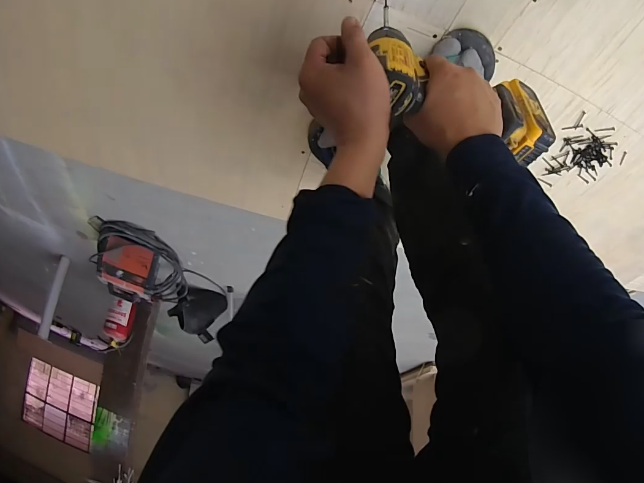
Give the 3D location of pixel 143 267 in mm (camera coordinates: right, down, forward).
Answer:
(-721, 120, 1397)

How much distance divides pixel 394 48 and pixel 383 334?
34.4 cm

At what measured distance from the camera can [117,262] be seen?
52.87 inches

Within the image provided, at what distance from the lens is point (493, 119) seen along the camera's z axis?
342mm

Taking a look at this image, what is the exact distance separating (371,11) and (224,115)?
384 mm

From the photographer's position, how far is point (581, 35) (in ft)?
1.446

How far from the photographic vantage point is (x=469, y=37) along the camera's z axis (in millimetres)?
487

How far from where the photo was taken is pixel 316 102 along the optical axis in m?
0.331

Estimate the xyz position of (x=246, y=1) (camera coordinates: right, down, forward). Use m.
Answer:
(-0.140, -0.370, 0.508)

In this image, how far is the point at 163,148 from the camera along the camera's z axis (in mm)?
837

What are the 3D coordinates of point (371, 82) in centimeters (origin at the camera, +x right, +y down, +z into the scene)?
(4.0, -13.6, 30.3)

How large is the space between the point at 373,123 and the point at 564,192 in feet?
2.342

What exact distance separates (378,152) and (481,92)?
0.131m

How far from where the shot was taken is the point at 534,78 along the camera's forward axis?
0.537 metres

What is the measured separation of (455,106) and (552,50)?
0.341 metres

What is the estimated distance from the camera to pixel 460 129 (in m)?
0.332

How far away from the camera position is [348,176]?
0.320m
